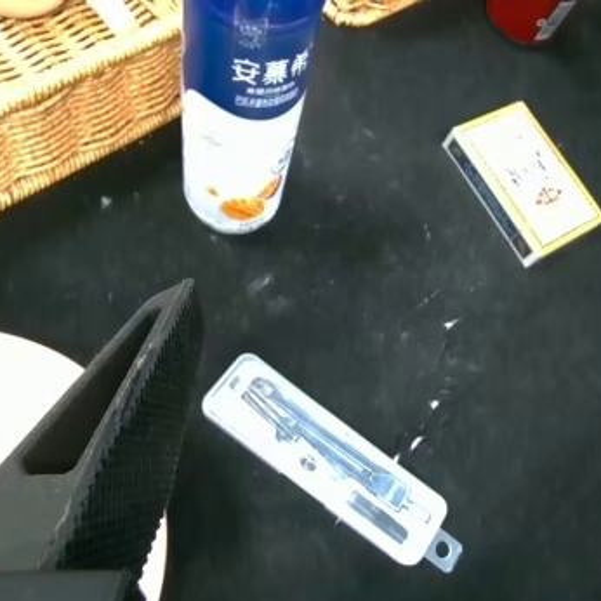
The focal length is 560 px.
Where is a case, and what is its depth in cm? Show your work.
Pixel: (323, 461)
Endpoints: (306, 492), (352, 431)
Size in the image = sqrt((352 - 306)^2 + (492 - 431)^2) = 76 px
Physical size: about 3.5 cm
Distance = focal length * physical size / size in the image = 560 * 3.5 / 76 = 25.8 cm
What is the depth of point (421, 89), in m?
0.37
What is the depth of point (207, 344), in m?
0.28
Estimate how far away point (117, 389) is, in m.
0.09
